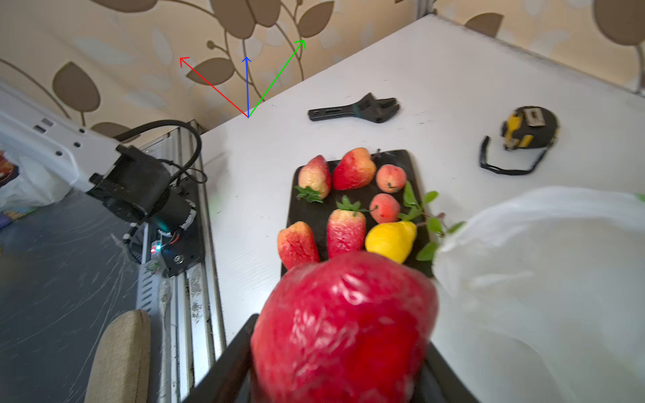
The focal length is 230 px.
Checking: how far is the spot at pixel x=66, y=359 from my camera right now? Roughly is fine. It's roughly 0.34 metres from the lens.
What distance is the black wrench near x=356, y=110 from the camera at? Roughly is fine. Estimated at 0.47 metres.
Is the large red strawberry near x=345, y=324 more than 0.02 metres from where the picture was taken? Yes
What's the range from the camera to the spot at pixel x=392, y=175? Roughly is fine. I'd say 0.33 metres.
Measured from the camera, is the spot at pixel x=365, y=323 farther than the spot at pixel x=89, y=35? No
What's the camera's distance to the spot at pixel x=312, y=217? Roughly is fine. Its depth is about 0.36 metres.
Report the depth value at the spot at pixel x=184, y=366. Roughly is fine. Its depth is about 0.30 metres.
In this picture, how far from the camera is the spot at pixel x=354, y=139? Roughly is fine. Roughly 0.44 metres.
